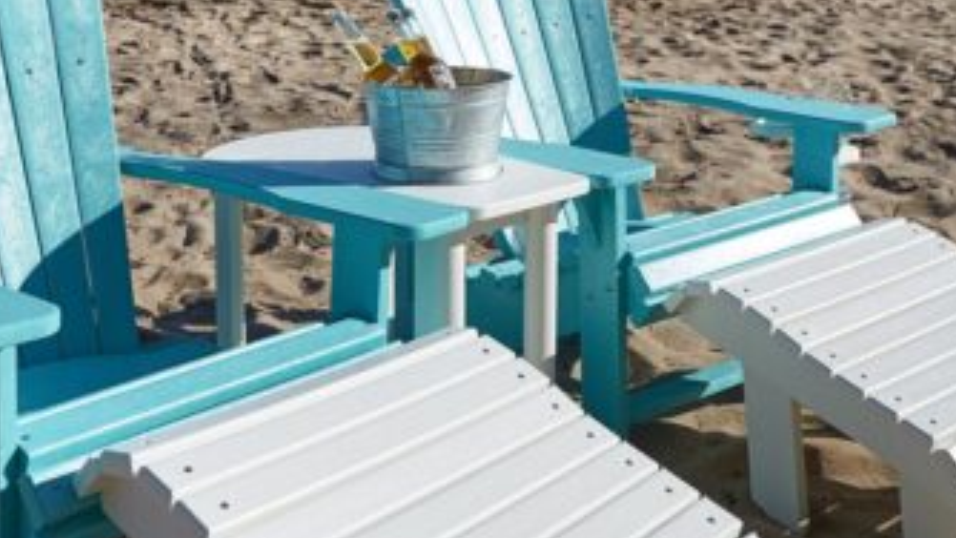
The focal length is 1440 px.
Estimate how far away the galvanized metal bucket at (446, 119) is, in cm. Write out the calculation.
Opposite edges: (366, 118), (505, 118)
True span ≈ 26.3 cm
Span in pixels = 505 - 366 = 139 px
Distance = focal length * true span / span in pixels = 1440 * 26.3 / 139 = 272.5 cm
